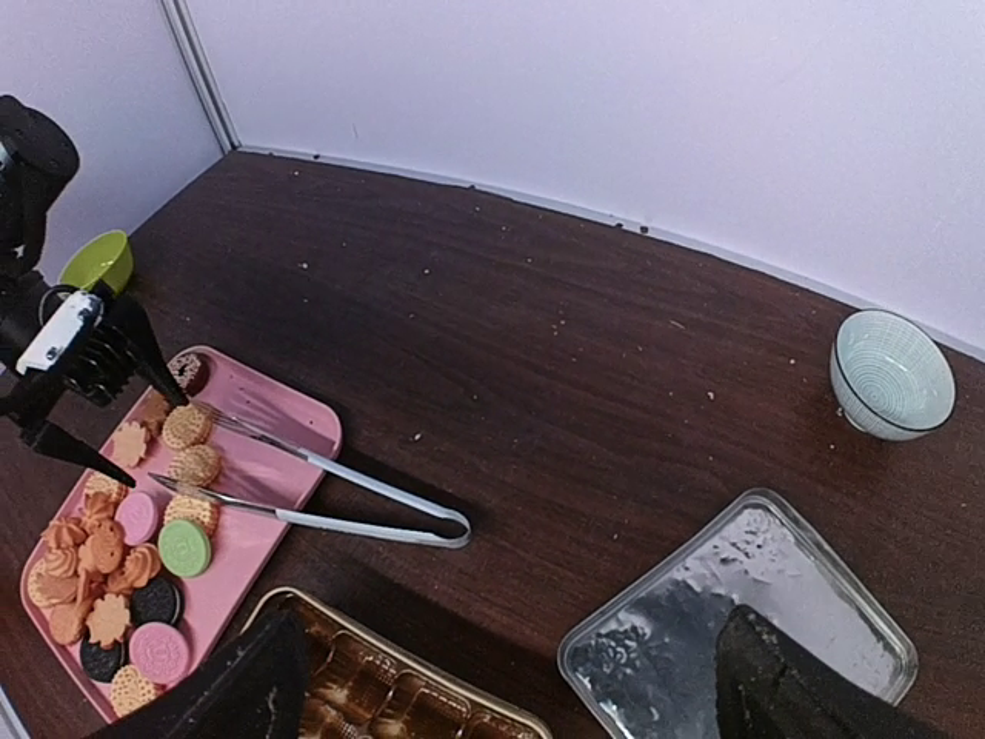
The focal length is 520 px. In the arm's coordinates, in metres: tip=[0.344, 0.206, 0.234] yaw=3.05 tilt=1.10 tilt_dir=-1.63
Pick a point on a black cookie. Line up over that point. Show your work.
Black cookie: at (159, 601)
Going straight down, the gripper lands at: (538, 698)
Offset right in the picture ≈ -0.267 m
Offset up in the picture ≈ 0.042 m
Picture right, in the arm's axes = (cos(yaw), sin(yaw)) = (cos(3.05), sin(3.05)) = (-0.996, 0.091)
Picture up, in the arm's axes = (-sin(yaw), cos(yaw)) = (-0.091, -0.996)
Move = offset right · picture right + offset up · picture up = -0.267 · (-0.996, 0.091) + 0.042 · (-0.091, -0.996) = (0.262, -0.066) m
New position = tip + move = (0.344, 0.206) + (0.262, -0.066) = (0.606, 0.140) m
Distance to move = √(0.262² + (-0.066)²) = 0.270 m
Lined up before the move (within 0.02 m)? 0.270 ≥ 0.02, so no
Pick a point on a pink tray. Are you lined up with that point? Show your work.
Pink tray: at (262, 473)
Going straight down, the gripper lands at: (538, 698)
Offset right in the picture ≈ -0.204 m
Offset up in the picture ≈ 0.155 m
Picture right, in the arm's axes = (cos(yaw), sin(yaw)) = (cos(3.05), sin(3.05)) = (-0.996, 0.091)
Picture up, in the arm's axes = (-sin(yaw), cos(yaw)) = (-0.091, -0.996)
Move = offset right · picture right + offset up · picture up = -0.204 · (-0.996, 0.091) + 0.155 · (-0.091, -0.996) = (0.189, -0.173) m
New position = tip + move = (0.344, 0.206) + (0.189, -0.173) = (0.533, 0.033) m
Distance to move = √(0.189² + (-0.173)²) = 0.256 m
Lined up (within 0.02 m)? 0.256 ≥ 0.02, so no
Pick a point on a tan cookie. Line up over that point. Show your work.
Tan cookie: at (190, 424)
Going straight down, the gripper lands at: (538, 698)
Offset right in the picture ≈ -0.284 m
Offset up in the picture ≈ 0.195 m
Picture right, in the arm's axes = (cos(yaw), sin(yaw)) = (cos(3.05), sin(3.05)) = (-0.996, 0.091)
Picture up, in the arm's axes = (-sin(yaw), cos(yaw)) = (-0.091, -0.996)
Move = offset right · picture right + offset up · picture up = -0.284 · (-0.996, 0.091) + 0.195 · (-0.091, -0.996) = (0.265, -0.220) m
New position = tip + move = (0.344, 0.206) + (0.265, -0.220) = (0.609, -0.014) m
Distance to move = √(0.265² + (-0.220)²) = 0.344 m
Lined up before the move (within 0.02 m)? 0.344 ≥ 0.02, so no
